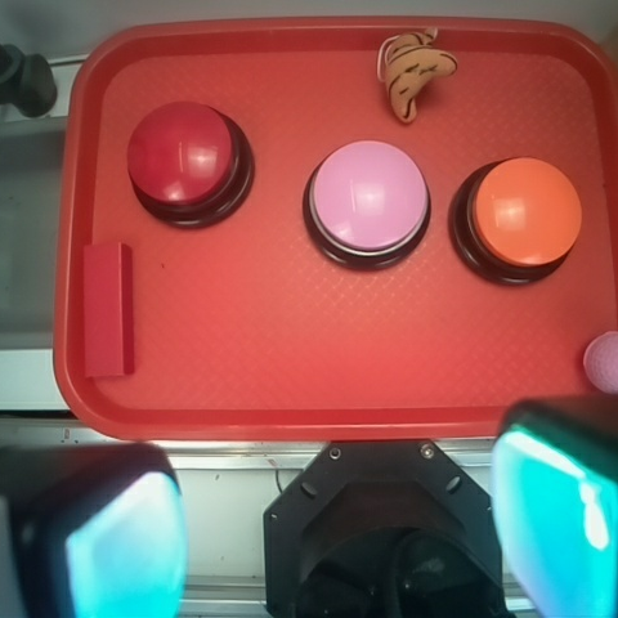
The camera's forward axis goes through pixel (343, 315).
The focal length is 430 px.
- Roughly where is the croissant toy relative to the camera, in centimeters? Use x right, y down, z forward for the axes and give x, y, z.
= [4.4, -15.8, 27.0]
